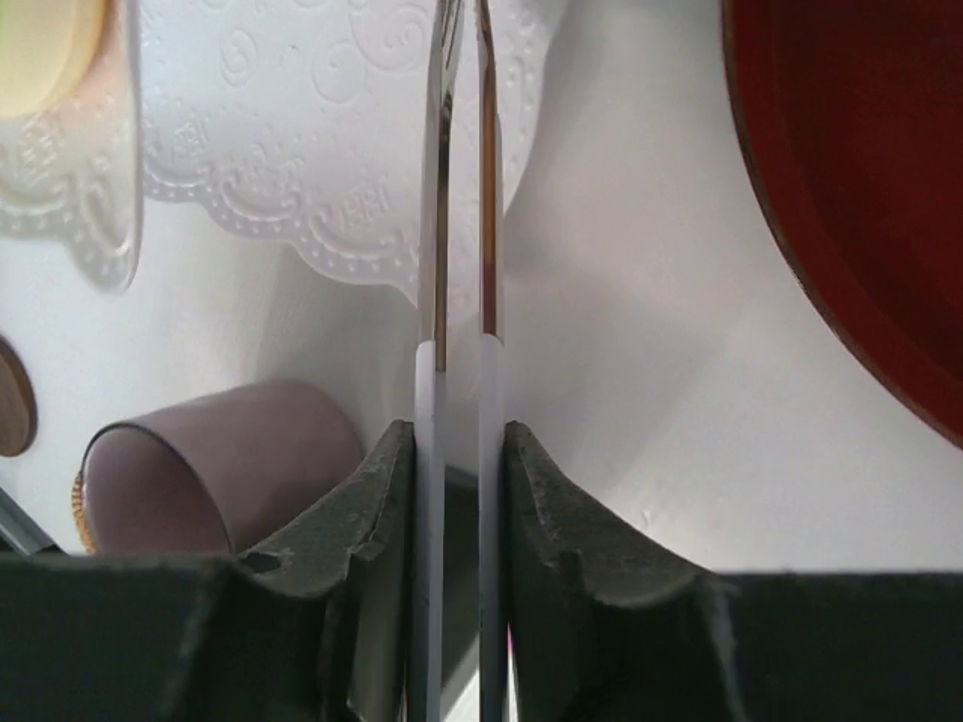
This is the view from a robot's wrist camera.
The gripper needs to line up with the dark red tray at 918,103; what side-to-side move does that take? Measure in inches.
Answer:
The horizontal offset in the image from the tool tip to the dark red tray at 918,103 is 4.9 inches to the right.
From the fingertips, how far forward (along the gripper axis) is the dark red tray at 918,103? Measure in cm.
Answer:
The fingertips would draw even with the dark red tray at 918,103 after a forward move of 8.2 centimeters.
